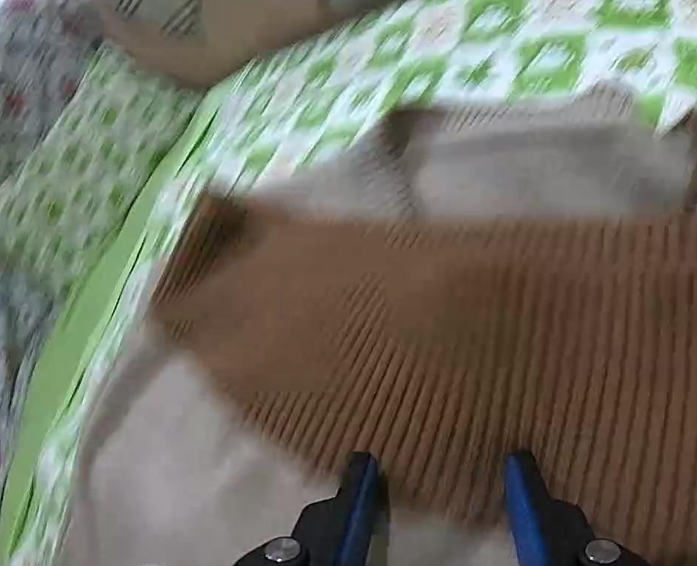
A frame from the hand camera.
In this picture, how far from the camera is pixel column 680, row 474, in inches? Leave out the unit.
3.0

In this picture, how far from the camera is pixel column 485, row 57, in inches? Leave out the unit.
8.6

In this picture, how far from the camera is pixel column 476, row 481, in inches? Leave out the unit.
4.1

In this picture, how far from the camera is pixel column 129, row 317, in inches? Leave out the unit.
15.1

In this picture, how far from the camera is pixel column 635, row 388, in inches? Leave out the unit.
3.6

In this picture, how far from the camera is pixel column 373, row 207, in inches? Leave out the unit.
7.9

